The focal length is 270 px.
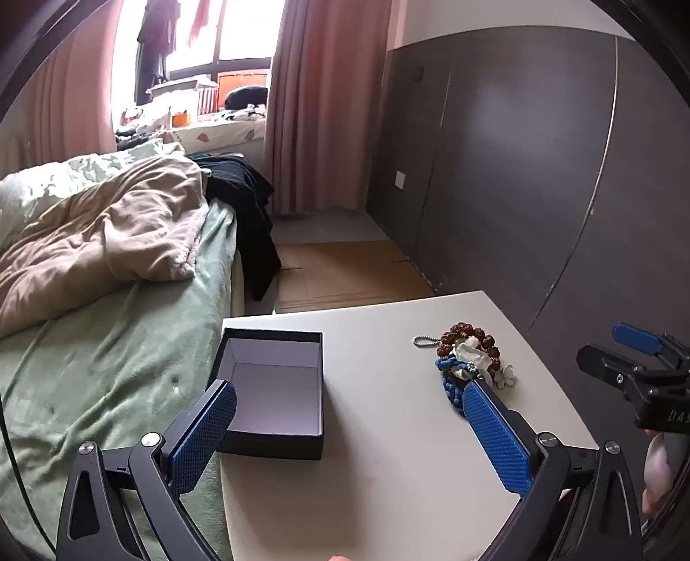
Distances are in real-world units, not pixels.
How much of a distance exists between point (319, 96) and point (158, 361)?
1569mm

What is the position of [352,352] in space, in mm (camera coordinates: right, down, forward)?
(10, 90, 330)

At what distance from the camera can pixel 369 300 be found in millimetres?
1119

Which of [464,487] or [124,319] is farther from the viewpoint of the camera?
[124,319]

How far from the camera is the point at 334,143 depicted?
1513 millimetres

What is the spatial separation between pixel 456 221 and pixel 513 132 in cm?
44.0

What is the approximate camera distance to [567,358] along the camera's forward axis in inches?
21.21

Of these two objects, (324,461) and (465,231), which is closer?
(324,461)

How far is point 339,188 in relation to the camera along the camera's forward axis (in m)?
1.705

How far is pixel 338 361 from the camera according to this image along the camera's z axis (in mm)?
316

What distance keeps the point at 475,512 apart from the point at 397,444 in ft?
0.373

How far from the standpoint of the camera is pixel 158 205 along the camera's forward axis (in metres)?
0.513

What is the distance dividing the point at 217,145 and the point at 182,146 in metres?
0.226

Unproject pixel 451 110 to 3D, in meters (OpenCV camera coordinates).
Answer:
(0.435, -0.717, 0.910)

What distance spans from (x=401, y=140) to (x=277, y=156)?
2.304 feet

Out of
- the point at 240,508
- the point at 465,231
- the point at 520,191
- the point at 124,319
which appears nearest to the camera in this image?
the point at 240,508

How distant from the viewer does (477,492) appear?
18.3 cm

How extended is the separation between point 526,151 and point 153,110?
8.488 ft

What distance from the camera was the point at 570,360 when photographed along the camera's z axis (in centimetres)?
52.9

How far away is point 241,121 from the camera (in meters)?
1.364

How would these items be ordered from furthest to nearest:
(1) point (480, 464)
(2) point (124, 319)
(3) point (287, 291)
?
(3) point (287, 291) → (2) point (124, 319) → (1) point (480, 464)

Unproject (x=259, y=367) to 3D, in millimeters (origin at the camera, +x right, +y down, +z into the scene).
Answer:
(-100, 99, 292)

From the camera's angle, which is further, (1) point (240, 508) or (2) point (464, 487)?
(2) point (464, 487)
